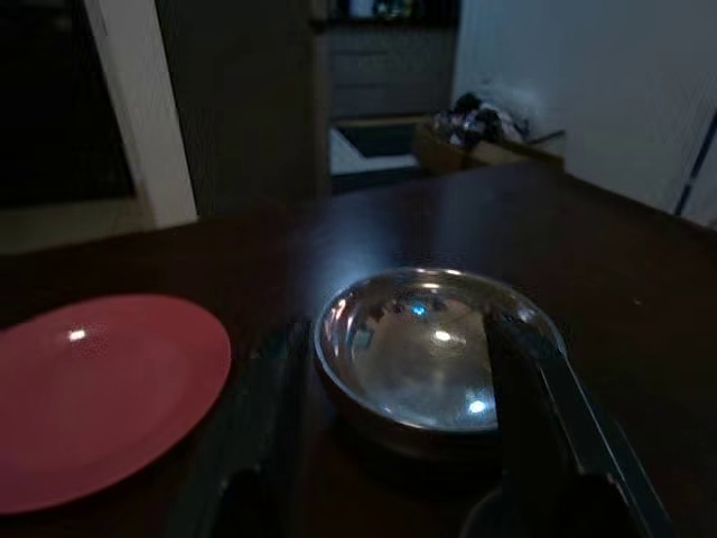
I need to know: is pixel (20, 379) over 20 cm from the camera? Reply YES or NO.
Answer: YES
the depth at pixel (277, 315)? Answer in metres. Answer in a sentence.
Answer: Measured from the camera, pixel (277, 315) is 0.420 m away.
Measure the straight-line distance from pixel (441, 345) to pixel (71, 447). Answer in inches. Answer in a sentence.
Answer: The direct distance between pixel (441, 345) and pixel (71, 447) works out to 10.0 in.
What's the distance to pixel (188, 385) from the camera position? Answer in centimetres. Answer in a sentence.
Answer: Pixel (188, 385) sits 33.8 cm from the camera.
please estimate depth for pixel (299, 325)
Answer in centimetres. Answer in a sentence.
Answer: The estimated depth of pixel (299, 325) from the camera is 10.0 cm.
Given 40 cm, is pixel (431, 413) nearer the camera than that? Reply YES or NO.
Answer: YES
